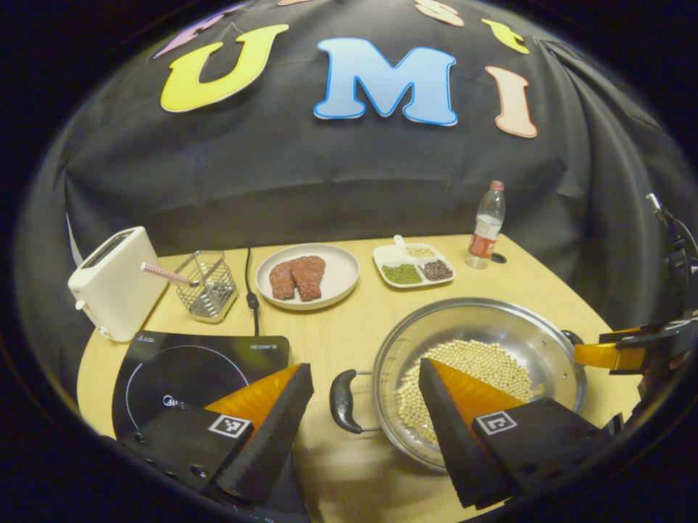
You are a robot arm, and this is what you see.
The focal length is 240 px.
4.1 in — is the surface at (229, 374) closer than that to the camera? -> nope
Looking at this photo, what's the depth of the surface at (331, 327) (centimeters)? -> about 37.3 cm
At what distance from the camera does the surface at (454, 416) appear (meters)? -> about 0.076 m
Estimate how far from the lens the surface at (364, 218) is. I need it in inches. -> about 23.7 in
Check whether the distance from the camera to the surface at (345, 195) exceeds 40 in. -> nope
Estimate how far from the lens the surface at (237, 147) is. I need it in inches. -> about 17.9 in
